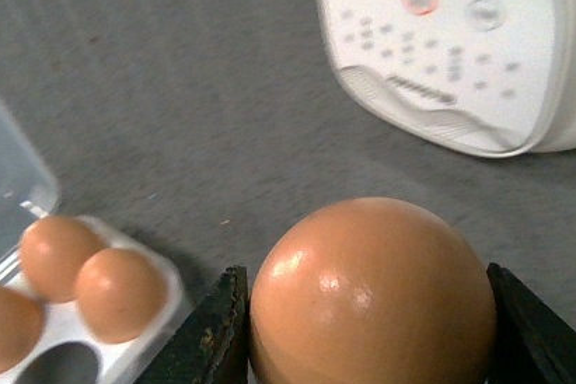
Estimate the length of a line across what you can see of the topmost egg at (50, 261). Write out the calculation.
True span ≈ 4.4 cm
Edges: (33, 289), (77, 219)
Span in pixels = √((77 - 33)² + (289 - 219)²) = 83 px
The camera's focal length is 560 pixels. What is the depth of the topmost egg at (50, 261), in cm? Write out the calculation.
Distance from the camera = focal length · true span / span in pixels = 560 · 4.4 / 83 = 29.7 cm
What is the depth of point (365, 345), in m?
0.079
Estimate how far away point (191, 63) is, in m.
0.503
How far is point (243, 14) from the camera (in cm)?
55.1
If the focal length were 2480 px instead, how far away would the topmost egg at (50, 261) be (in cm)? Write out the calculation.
Distance from the camera = focal length · true span / span in pixels = 2480 · 4.4 / 83 = 131.5 cm
